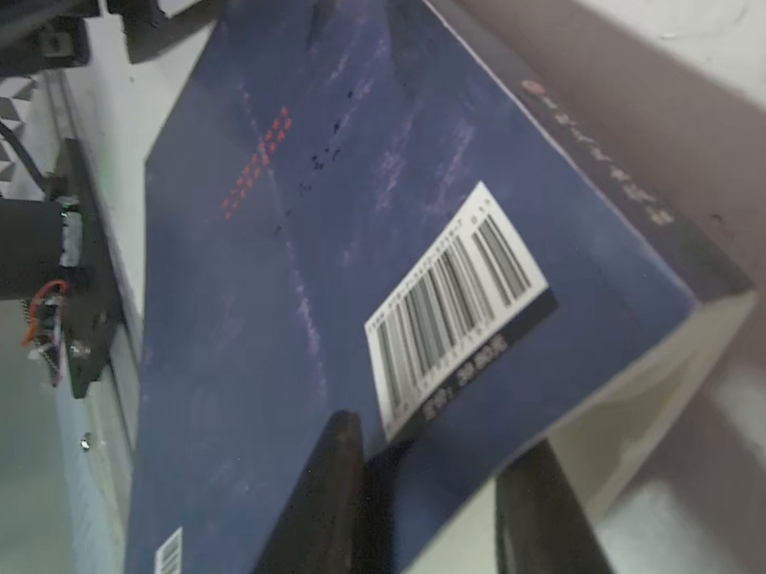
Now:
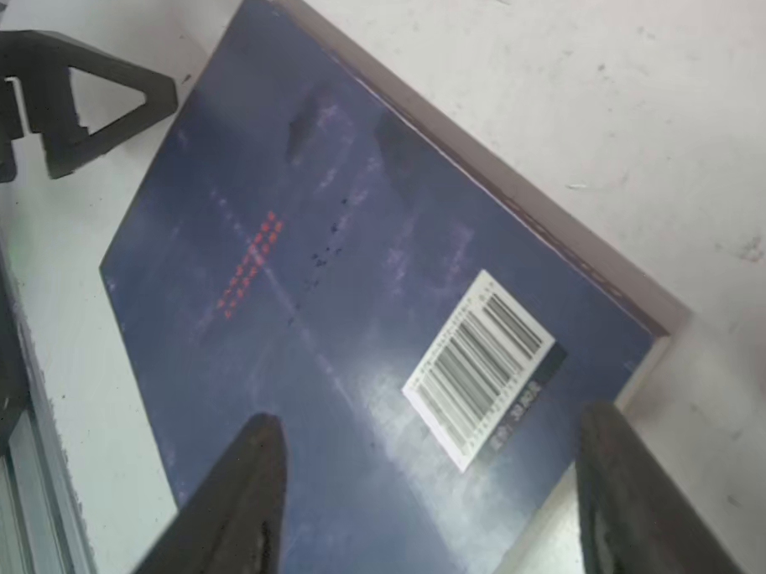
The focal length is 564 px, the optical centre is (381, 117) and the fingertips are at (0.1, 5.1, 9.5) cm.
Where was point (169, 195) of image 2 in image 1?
[206, 89]
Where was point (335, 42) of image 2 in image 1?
out of view
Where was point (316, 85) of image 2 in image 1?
out of view
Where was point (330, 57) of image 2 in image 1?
out of view
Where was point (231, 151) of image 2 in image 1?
[261, 39]
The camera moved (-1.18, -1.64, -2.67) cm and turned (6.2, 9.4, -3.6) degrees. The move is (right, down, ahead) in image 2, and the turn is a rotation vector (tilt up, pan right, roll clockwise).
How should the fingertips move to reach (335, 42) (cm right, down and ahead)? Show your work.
In image 1: out of view, so can't triangulate
Depth ≈ 22.0 cm
Right of the camera ≈ -1.8 cm
Down from the camera ≈ -2.7 cm
From the fingertips = (right, down, depth) - fingertips = (-1.8, -2.7, 22.0) - (0.1, 5.1, 9.5) = (-1.9, -7.8, 12.5) cm
Between the fingers? no
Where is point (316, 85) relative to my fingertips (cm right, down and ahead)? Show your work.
In image 1: out of view, so can't triangulate
Depth ≈ 20.7 cm
Right of the camera = (x - centre x) × depth / focal length = (316 - 381) × 20.7 / 564 = -2.4 cm
Down from the camera = (y - centre y) × depth / focal length = (85 - 117) × 20.7 / 564 = -1.2 cm
From the fingertips = (right, down, depth) - fingertips = (-2.4, -1.2, 20.7) - (0.1, 5.1, 9.5) = (-2.5, -6.3, 11.2) cm
Between the fingers? no
